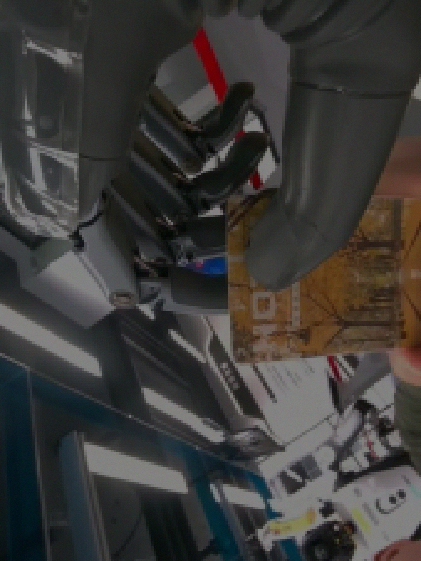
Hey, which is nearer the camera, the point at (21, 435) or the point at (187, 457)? the point at (21, 435)
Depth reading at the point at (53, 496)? roughly 2.28 m
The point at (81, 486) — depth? roughly 2.33 m
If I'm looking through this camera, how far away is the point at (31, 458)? roughly 2.09 m
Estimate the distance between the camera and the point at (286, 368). roughly 6.77 m
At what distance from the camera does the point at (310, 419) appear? roughly 6.48 m
